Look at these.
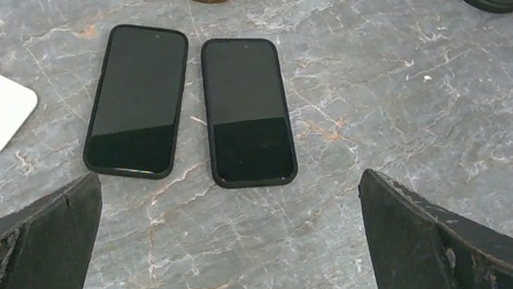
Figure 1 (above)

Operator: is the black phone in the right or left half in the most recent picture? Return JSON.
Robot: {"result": "left"}
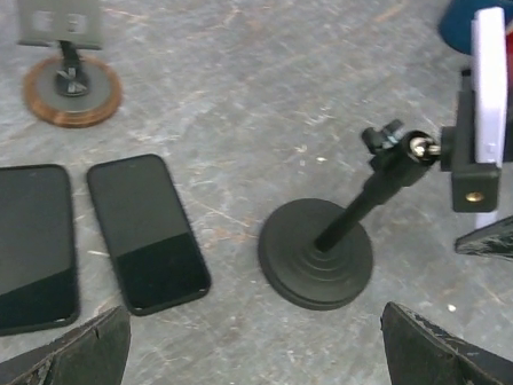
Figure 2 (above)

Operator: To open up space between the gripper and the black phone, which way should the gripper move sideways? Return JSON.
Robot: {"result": "right"}
